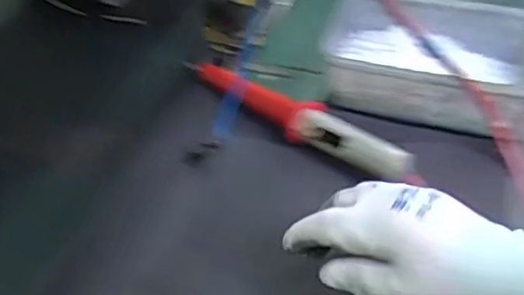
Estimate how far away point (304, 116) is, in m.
0.592
